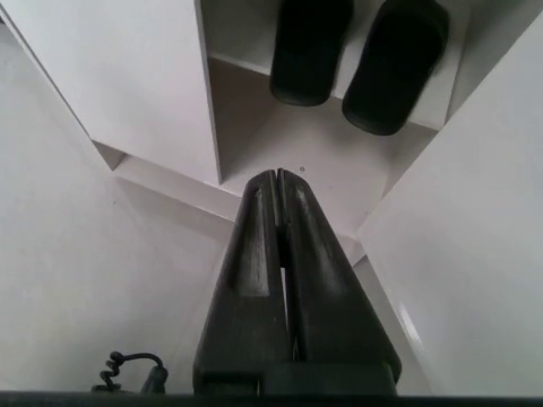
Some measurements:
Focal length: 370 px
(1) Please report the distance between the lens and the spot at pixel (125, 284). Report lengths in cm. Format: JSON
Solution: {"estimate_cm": 75.9}
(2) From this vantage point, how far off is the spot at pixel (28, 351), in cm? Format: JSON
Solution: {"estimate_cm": 70.3}
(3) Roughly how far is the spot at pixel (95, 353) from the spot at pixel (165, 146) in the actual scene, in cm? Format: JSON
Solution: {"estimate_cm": 43.4}
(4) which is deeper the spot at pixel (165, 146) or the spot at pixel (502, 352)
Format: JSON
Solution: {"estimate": "spot at pixel (165, 146)"}
